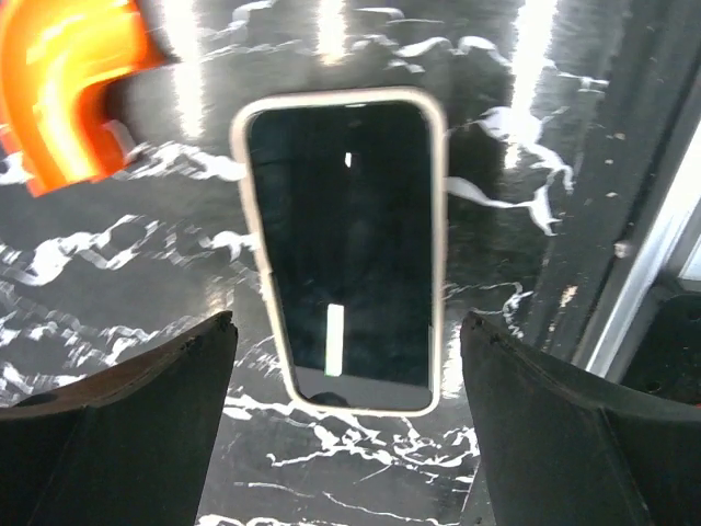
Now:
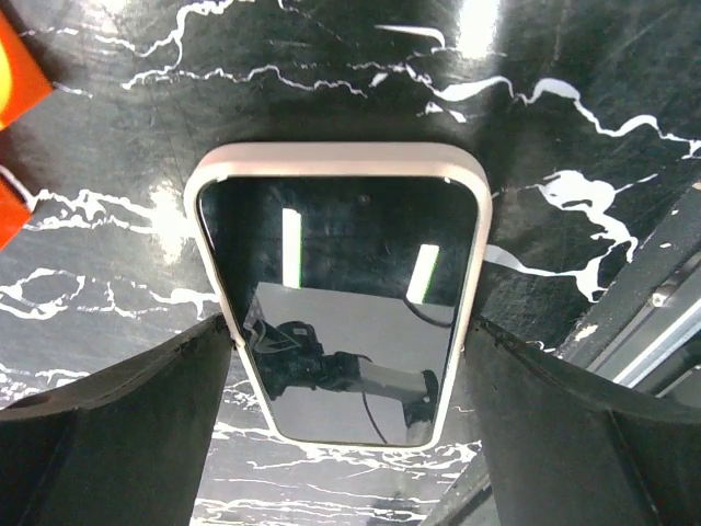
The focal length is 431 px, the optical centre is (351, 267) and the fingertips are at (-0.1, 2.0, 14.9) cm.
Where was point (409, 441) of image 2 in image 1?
[408, 403]
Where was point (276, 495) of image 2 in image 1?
[293, 511]
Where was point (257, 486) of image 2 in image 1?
[275, 494]
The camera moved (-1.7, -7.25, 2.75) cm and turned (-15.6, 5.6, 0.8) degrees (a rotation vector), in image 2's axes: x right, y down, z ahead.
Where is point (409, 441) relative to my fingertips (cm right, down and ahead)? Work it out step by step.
Same point in image 1: (408, 403)
Lens distortion: small
Corrected for the turn = (408, 403) rotated by (15.6, -5.6, -0.8) degrees = (365, 280)
Disparity in y = 280 − 441 = -161 px
Pixels from centre = 280 − 267 = 13 px
Depth = (focal length × move down − pixels from centre × move ahead) ÷ disparity = (431 × (-7.25) − 13 × 2.75) ÷ (-161) = (-3124.75 − 35.75) ÷ (-161) = -3160.5 ÷ (-161) = 19.6 cm
Right of the camera = (x − centre x) × depth ÷ focal length = (409 − 351) × 19.6 ÷ 431 = 2.6 cm
Down from the camera = (y − centre y) × depth ÷ focal length = (441 − 267) × 19.6 ÷ 431 = 7.9 cm
Offset = (right, down, depth) − fingertips = (2.6, 7.9, 19.6) − (-0.1, 2.0, 14.9) = (2.7, 5.9, 4.7) cm
Between the fingers? no
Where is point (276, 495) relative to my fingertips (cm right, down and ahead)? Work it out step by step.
Same point in image 1: (293, 511)
Lens distortion: small
Corrected for the turn = (293, 511) rotated by (15.6, -5.6, -0.8) degrees = (260, 377)
Disparity in y = 377 − 495 = -118 px
Pixels from centre = 377 − 267 = 110 px
Depth = (focal length × move down − pixels from centre × move ahead) ÷ disparity = (431 × (-7.25) − 110 × 2.75) ÷ (-118) = (-3124.75 − 302.5) ÷ (-118) = -3427.25 ÷ (-118) = 29.0 cm
Right of the camera ≈ -5.1 cm
Down from the camera ≈ 15.5 cm
Offset = (right, down, depth) − fingertips = (-5.1, 15.5, 29.0) − (-0.1, 2.0, 14.9) = (-5.0, 13.5, 14.1) cm
Between the fingers? no
